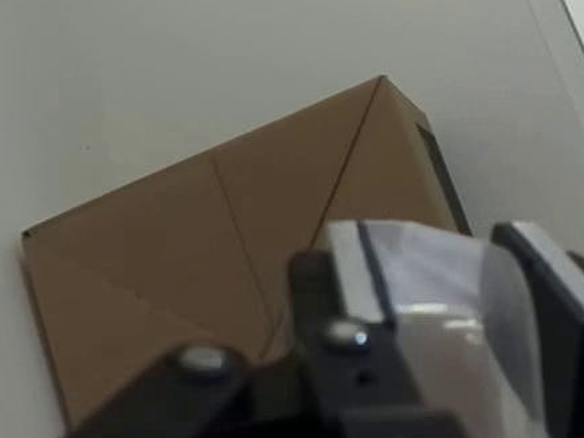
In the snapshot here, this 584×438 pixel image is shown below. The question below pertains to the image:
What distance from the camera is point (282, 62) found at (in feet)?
4.660

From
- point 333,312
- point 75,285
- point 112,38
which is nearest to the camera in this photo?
point 333,312

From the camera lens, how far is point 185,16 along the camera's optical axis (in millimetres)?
1487

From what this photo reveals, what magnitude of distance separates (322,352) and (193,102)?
4.470 ft

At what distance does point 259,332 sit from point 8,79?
1.778 ft

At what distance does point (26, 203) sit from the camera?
1.320 metres

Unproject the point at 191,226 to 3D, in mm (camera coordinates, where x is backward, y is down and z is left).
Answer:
(-1205, 8, 124)

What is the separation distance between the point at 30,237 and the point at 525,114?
669 mm

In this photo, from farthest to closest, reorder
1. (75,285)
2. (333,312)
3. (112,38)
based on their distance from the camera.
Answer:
(112,38) > (75,285) > (333,312)

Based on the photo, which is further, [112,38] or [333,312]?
[112,38]

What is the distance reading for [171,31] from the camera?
149.2 centimetres

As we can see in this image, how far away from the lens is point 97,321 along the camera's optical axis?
123.5 cm

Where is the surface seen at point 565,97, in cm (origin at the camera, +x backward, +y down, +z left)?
(-127.8, -15.8, -35.1)

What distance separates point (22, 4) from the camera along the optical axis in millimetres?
1507

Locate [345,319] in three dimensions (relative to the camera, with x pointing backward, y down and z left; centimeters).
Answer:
(-13.2, 1.3, -0.7)

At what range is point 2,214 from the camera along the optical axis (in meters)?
1.255

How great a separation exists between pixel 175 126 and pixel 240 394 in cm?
137.7

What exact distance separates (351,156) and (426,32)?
0.991 feet

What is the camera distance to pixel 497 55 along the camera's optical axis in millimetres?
1315

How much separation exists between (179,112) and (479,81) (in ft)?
1.472

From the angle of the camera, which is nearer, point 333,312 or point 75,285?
point 333,312

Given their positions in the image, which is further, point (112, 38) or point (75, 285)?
point (112, 38)

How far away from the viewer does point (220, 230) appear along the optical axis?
119.1cm
